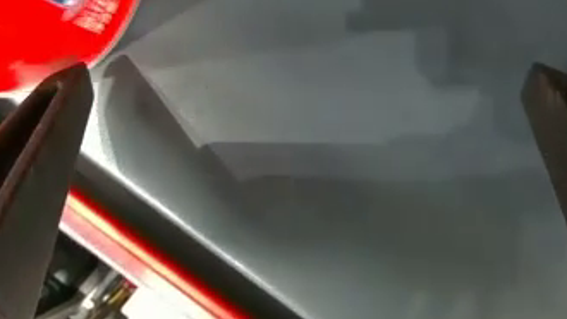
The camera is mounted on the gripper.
what is distance of pixel (461,42) to the camera
Round it. Write numbers in words. Answer: Five inches.
Which is farther out, pixel (231,256) or pixel (43,66)? Answer: Pixel (231,256).
What is the distance between the camera and pixel (24,192)? Round it. Write numbers in words. Answer: Three inches.
Checking: how far is pixel (282,294) from my camera right now? Round it. Write numbers in words. Answer: Six inches.
Find the real distance, not the image one, between pixel (282,294) and pixel (43,66). Round it. Write numbers in words. Answer: Three inches.
Where along the depth axis is pixel (210,33), counting from the camera? Round it. Write numbers in words. Answer: Five inches.
What's the camera depth reading for pixel (442,4)? Round it. Write numbers in words. Answer: Five inches.
